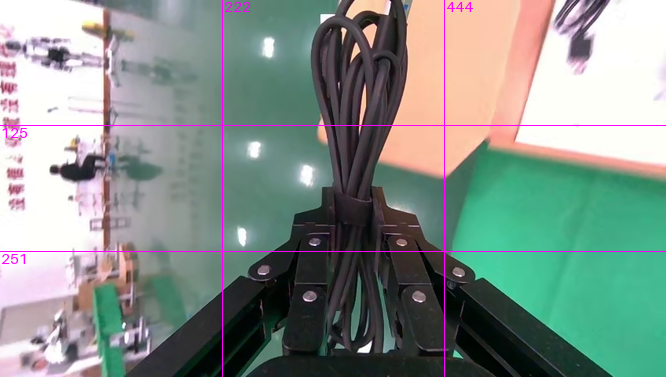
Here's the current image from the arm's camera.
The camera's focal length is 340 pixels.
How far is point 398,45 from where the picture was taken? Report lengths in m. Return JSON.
{"value_m": 0.137}
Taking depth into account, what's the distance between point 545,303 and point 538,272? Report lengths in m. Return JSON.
{"value_m": 0.029}
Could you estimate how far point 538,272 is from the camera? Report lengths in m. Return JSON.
{"value_m": 0.327}
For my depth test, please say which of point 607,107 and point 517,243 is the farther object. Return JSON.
{"value": "point 517,243"}
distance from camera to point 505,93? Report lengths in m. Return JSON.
{"value_m": 0.321}
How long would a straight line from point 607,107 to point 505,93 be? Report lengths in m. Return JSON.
{"value_m": 0.080}
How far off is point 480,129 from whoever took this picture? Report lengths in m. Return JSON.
{"value_m": 0.331}
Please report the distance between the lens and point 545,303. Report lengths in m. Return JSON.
{"value_m": 0.324}
